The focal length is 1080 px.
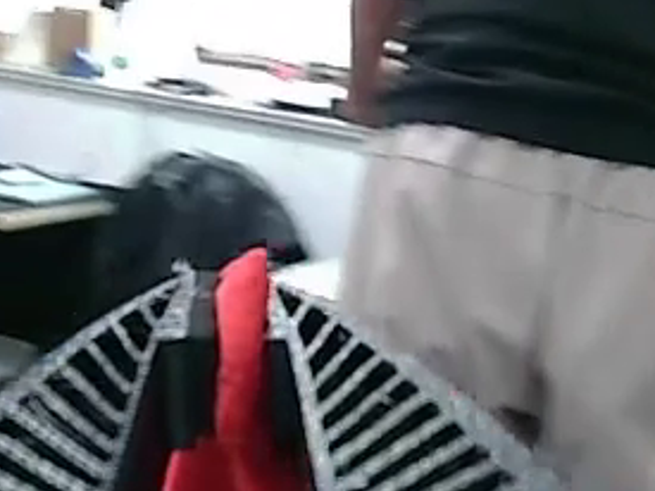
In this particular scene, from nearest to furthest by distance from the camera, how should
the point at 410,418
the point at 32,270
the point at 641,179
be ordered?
1. the point at 410,418
2. the point at 641,179
3. the point at 32,270

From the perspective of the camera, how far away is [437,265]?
0.83m

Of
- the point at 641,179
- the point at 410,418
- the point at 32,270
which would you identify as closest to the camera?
the point at 410,418

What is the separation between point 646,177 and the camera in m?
0.78

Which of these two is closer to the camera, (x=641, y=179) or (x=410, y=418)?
(x=410, y=418)

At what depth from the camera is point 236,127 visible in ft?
7.41

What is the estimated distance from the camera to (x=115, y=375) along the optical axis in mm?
114

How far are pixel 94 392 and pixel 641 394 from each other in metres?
0.72

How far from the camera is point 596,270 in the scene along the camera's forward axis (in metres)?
0.79

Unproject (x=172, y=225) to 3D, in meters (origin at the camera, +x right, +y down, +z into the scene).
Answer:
(-0.288, -0.037, 2.016)

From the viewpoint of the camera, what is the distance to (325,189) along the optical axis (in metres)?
2.19

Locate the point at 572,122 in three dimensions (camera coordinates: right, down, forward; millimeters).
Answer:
(179, -90, 794)

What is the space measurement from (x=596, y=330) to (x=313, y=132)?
145.1 cm

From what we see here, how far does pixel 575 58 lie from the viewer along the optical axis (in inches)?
31.19

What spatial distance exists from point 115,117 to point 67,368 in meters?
2.34

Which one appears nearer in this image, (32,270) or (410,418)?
(410,418)

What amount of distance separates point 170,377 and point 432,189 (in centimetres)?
72.3

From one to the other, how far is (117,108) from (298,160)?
46.4 cm

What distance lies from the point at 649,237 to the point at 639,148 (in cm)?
6.5

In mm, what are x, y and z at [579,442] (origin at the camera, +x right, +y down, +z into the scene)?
(177, 136, 799)

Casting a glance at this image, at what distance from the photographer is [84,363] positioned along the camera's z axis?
0.374 ft

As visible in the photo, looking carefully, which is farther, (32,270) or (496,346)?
(32,270)

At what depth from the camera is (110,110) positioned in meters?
2.39
